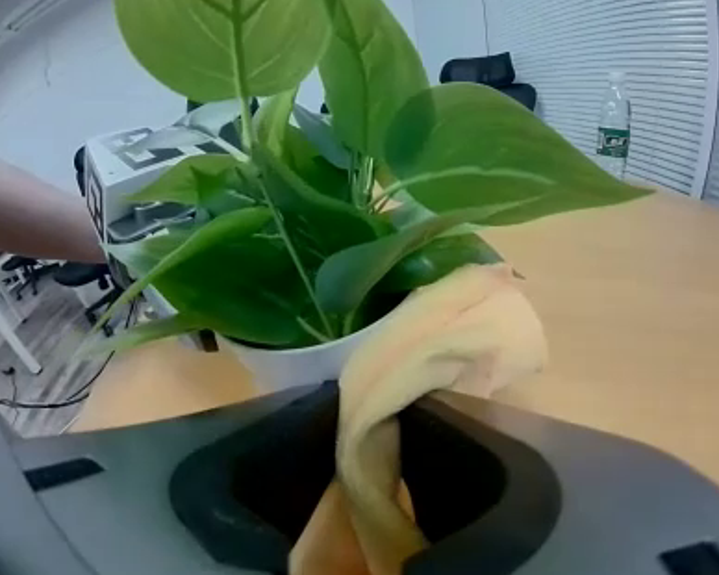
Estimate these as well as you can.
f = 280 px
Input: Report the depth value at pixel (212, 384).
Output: 21 cm
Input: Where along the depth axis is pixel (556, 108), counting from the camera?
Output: 81 cm
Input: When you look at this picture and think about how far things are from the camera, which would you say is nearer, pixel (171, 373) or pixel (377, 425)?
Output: pixel (377, 425)
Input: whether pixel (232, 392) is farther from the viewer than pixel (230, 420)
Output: yep
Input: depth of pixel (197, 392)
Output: 20 cm
